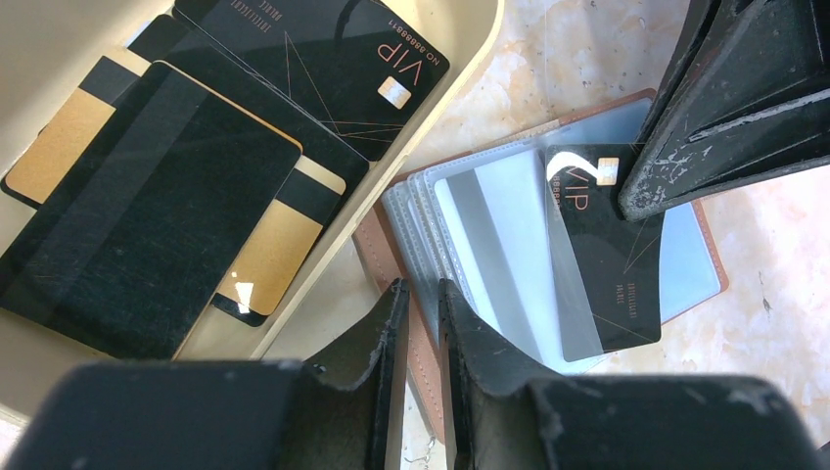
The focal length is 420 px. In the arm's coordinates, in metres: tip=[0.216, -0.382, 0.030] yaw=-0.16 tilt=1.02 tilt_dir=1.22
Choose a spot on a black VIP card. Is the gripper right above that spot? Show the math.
Black VIP card: at (609, 284)
Going straight down, the gripper lands at: (418, 290)
Gap right in the picture ≈ 0.080 m
Gap up in the picture ≈ 0.003 m
Picture right, in the arm's axes = (cos(yaw), sin(yaw)) = (cos(-0.16), sin(-0.16)) = (0.987, -0.159)
Picture up, in the arm's axes = (-sin(yaw), cos(yaw)) = (0.159, 0.987)
Move = gap right * picture right + gap up * picture up = 0.080 * (0.987, -0.159) + 0.003 * (0.159, 0.987) = (0.079, -0.010) m
Goal = tip + move = (0.216, -0.382) + (0.079, -0.010) = (0.295, -0.392) m
Length of the move = sqrt(0.079^2 + (-0.010)^2) = 0.080 m
Lined up (within 0.02 m)? 0.080 >= 0.02, so no
